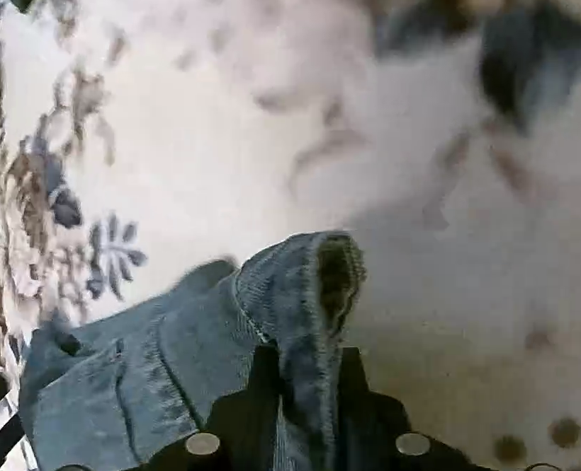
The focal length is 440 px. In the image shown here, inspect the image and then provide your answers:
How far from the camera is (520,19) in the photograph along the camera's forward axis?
12.9 centimetres

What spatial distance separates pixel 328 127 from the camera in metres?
0.181

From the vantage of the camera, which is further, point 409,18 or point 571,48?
point 409,18

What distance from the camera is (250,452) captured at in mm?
80

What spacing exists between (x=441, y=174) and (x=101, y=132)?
0.785 ft

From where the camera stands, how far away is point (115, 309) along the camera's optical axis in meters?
0.289

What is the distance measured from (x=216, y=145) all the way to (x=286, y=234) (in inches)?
2.49

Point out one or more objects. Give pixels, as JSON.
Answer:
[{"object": "pants", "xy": [302, 305]}]

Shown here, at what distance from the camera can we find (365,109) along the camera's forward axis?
0.170 m

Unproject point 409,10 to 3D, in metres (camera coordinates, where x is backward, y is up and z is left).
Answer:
(-0.156, 0.091, -0.047)

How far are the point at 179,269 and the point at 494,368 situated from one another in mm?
173

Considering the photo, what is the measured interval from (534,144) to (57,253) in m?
0.359

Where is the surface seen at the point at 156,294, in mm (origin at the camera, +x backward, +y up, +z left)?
(-258, -36, 82)

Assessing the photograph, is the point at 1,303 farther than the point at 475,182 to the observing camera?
Yes

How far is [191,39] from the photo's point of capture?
0.231 metres

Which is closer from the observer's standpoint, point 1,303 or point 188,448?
point 188,448

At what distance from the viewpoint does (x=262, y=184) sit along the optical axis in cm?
20.4

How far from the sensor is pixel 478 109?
14.2 centimetres
